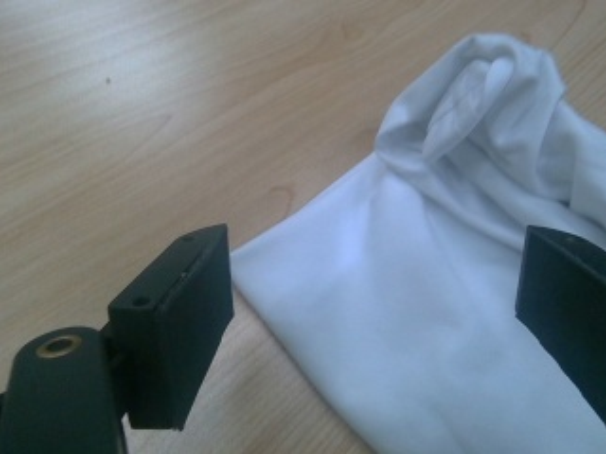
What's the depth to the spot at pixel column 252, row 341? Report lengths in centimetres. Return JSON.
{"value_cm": 13.8}

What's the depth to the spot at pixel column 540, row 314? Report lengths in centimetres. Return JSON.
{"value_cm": 7.7}

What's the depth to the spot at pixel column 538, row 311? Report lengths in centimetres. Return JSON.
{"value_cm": 7.7}

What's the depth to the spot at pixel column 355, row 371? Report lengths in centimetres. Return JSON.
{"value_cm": 13.0}

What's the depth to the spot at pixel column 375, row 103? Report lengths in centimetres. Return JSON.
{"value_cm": 19.1}

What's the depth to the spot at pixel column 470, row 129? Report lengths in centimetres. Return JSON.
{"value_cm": 12.1}

